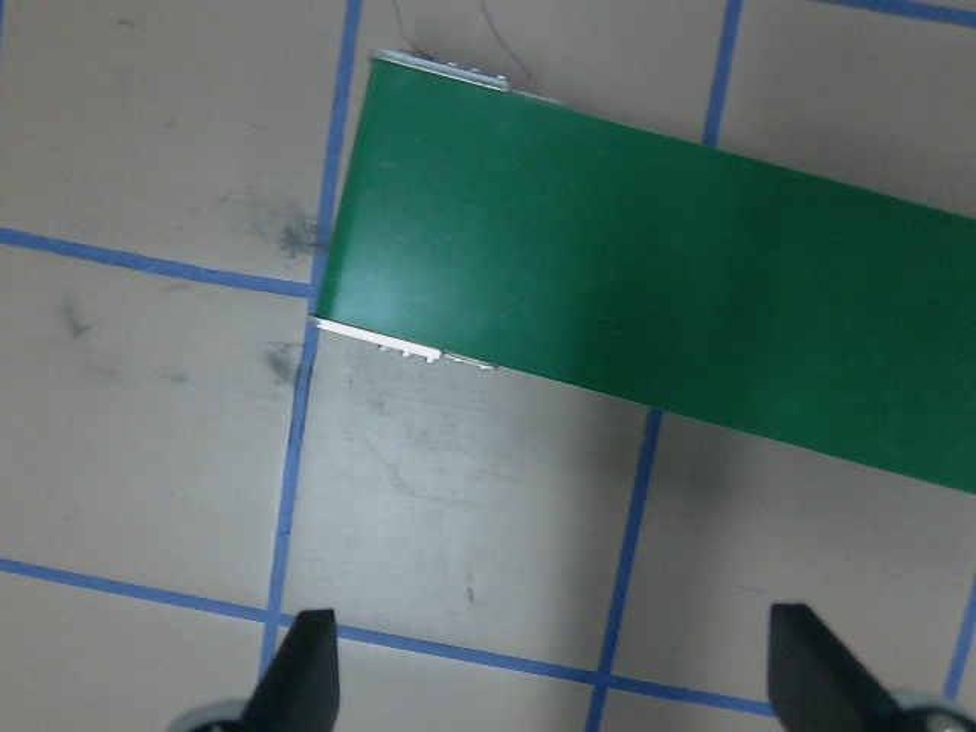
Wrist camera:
Camera frame vertical offset sign from the tool axis for the green belt located at (520, 232): up
the green belt located at (520, 232) distance along gripper axis: 25 centimetres
